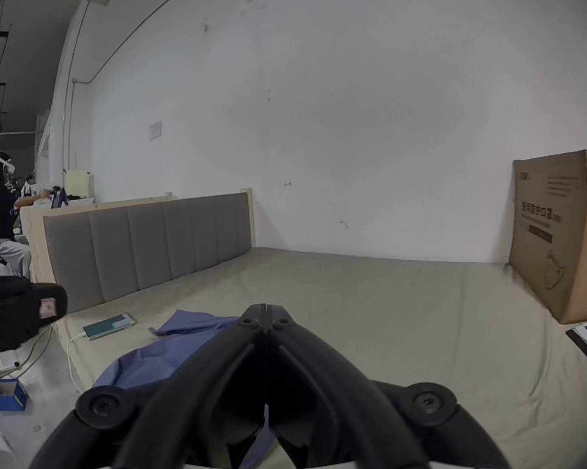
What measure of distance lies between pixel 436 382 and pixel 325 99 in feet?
4.24

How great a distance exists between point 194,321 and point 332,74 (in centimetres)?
132.0

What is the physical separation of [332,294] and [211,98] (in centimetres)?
155.4

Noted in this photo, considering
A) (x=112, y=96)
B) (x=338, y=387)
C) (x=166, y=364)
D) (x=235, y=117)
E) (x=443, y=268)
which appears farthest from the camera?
(x=112, y=96)

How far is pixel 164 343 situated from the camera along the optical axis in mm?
493

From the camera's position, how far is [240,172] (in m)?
1.48

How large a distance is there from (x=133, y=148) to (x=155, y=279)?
6.651 feet

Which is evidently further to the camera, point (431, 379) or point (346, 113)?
point (346, 113)

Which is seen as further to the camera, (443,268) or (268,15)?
(268,15)

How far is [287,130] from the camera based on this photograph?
127.5cm

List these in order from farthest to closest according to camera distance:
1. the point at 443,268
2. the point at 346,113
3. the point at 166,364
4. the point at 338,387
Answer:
the point at 346,113
the point at 443,268
the point at 166,364
the point at 338,387

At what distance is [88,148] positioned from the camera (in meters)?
2.85

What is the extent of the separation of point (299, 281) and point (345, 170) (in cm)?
62.6

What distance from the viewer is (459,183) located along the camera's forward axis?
94.6cm

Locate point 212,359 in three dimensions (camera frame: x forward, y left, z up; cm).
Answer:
(6.8, 2.5, -4.2)

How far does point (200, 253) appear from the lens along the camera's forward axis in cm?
108.5

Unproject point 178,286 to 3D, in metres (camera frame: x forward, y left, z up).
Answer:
(0.868, 0.462, -0.223)

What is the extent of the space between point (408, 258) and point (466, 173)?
20.19 inches

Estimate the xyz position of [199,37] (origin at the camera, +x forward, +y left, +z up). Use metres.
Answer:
(1.385, 0.747, 1.657)

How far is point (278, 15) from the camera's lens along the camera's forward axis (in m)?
1.09

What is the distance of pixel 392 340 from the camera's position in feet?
1.75

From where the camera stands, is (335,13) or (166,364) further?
(335,13)

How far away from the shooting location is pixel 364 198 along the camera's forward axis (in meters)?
1.18
